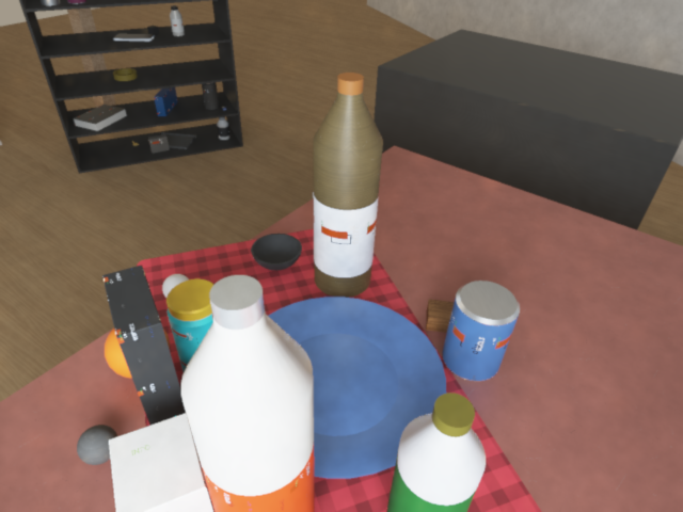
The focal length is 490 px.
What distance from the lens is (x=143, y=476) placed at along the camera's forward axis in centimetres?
39.5

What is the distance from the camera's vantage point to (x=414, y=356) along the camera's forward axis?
634 mm

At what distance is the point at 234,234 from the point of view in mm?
1919

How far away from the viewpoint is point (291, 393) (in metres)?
0.312

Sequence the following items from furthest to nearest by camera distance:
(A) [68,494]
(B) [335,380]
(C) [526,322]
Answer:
(C) [526,322] → (B) [335,380] → (A) [68,494]

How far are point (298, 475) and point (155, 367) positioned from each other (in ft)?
0.574

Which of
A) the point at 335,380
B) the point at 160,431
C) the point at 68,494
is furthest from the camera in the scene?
the point at 335,380

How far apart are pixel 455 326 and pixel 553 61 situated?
56.80 inches

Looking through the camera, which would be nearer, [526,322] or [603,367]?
[603,367]

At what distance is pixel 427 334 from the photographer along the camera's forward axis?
0.682 meters

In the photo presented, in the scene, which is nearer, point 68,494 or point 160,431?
point 160,431

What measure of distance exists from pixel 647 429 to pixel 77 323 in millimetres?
1519

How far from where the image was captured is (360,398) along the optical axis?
592mm

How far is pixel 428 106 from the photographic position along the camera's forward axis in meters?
1.554

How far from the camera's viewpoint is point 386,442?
540 millimetres

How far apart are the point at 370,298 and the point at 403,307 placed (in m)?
0.051

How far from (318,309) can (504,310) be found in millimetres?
253

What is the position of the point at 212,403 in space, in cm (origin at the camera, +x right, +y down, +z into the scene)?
(-7.8, 9.0, 30.0)

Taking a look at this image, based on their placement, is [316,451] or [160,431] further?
[316,451]

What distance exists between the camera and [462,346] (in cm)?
59.1

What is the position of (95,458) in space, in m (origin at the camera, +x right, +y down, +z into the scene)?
(-0.251, 0.206, 0.503)

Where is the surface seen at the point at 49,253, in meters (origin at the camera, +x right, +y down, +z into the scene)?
(-1.062, -0.010, 1.796)

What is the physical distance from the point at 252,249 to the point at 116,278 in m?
0.314
